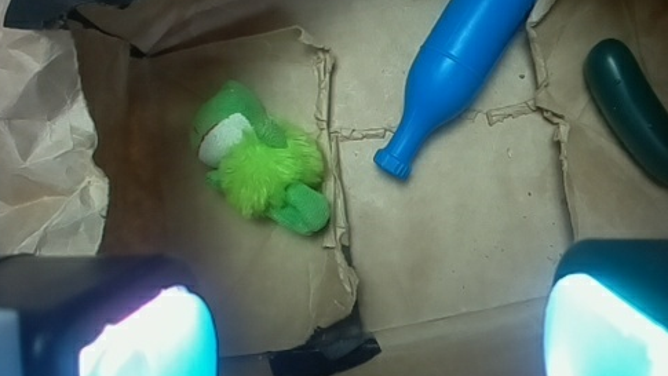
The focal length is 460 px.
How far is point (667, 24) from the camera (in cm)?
19.8
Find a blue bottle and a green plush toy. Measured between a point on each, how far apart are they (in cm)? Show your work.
Blue bottle: at (462, 54), depth: about 19.5 cm
Green plush toy: at (259, 159), depth: about 18.8 cm
Difference in the image plane: about 9.6 cm
Depth difference = 19.5 - 18.8 = 0.7 cm
Distance = sqrt(difference in the image plane^2 + depth difference^2) = sqrt(9.6^2 + 0.7^2) = 9.6 cm
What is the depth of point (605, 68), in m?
0.196
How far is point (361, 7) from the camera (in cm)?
22.7
